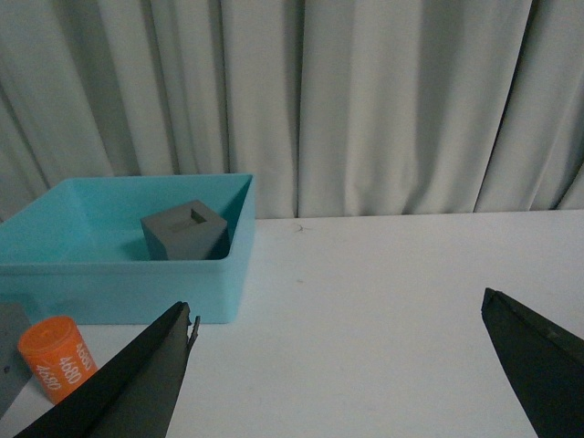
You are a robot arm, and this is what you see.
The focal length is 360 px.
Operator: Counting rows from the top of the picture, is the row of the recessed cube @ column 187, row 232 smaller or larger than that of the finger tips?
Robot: smaller
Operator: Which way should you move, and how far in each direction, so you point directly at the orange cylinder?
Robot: left by 0.225 m; down by 0.192 m
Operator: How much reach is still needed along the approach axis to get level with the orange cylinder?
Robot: approximately 0.148 m
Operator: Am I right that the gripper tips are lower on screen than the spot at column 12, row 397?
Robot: no
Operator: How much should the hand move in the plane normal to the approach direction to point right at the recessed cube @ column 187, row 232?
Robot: left by 0.148 m; down by 0.180 m
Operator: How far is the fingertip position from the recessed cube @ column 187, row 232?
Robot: approximately 0.406 m
